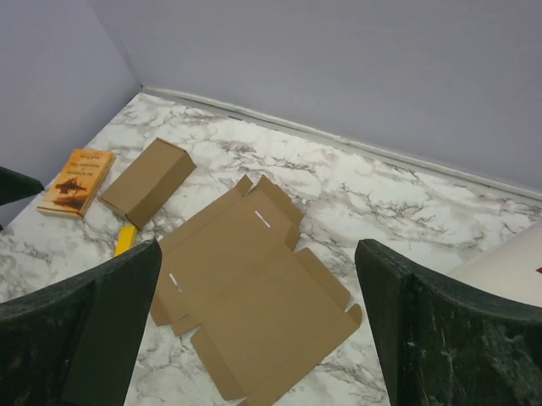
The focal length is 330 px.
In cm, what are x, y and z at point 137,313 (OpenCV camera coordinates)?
(-5.0, 4.0, 12.2)

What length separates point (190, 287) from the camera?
1.917 feet

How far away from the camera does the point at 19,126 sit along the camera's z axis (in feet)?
2.420

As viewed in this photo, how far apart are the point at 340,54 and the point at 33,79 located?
26.34 inches

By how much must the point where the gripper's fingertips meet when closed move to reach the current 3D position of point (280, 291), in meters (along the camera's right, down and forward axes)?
(0.020, 0.125, 0.402)

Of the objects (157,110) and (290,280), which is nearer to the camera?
(290,280)

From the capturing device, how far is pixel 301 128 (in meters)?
0.744

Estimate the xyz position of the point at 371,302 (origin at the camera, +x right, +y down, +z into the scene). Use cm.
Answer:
(3.9, 3.9, 13.1)

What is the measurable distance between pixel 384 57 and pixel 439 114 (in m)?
0.136

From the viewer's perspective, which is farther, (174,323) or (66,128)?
(66,128)

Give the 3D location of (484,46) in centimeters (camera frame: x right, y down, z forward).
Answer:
(28.2, -21.0, 43.8)

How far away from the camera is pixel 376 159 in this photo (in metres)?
0.662

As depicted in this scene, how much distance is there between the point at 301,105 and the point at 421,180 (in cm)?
28.6

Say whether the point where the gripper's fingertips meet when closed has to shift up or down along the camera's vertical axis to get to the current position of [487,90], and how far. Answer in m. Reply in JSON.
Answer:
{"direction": "up", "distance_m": 0.186}

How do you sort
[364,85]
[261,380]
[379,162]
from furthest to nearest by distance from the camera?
[379,162]
[364,85]
[261,380]

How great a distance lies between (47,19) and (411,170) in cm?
83.4

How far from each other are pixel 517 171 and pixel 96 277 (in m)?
0.668

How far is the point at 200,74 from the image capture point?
0.798 metres

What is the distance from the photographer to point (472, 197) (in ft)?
1.907

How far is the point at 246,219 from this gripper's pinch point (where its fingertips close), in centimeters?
49.1

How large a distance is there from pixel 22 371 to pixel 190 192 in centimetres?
64.7

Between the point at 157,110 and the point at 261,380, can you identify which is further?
the point at 157,110

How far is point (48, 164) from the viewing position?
0.817 metres

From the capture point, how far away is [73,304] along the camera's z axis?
0.272 ft

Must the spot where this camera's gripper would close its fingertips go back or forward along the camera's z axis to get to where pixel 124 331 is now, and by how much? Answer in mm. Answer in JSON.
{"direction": "back", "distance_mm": 38}

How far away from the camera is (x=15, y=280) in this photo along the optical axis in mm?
659

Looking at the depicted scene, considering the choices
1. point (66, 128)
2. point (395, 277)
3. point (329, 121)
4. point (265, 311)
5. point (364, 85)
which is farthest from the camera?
point (66, 128)
